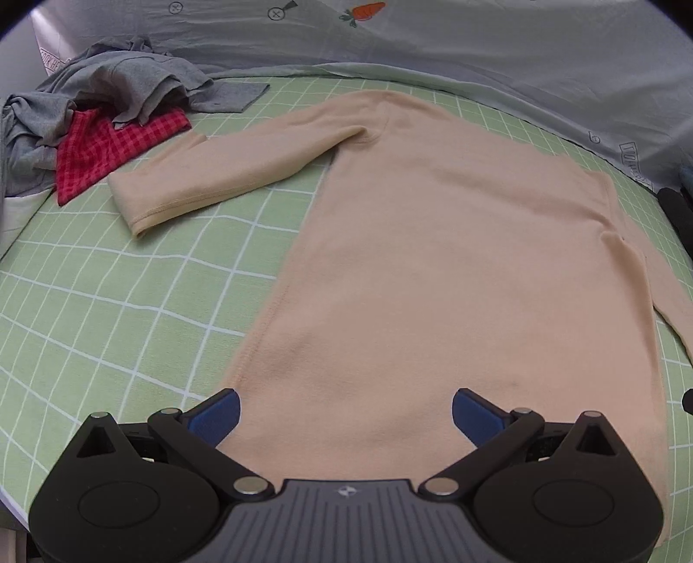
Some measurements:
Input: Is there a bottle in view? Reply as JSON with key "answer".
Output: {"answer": "no"}
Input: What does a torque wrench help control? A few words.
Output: How tightly a bolt is turned
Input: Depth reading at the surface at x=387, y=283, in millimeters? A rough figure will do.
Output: 220mm
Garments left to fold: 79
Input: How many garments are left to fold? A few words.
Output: 79 garments
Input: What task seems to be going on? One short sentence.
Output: A gripper seems to be laying out or folding a beige long-sleeved top.
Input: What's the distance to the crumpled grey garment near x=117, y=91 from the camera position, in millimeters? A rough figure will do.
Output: 287mm
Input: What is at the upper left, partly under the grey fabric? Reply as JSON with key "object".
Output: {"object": "red checked cloth"}
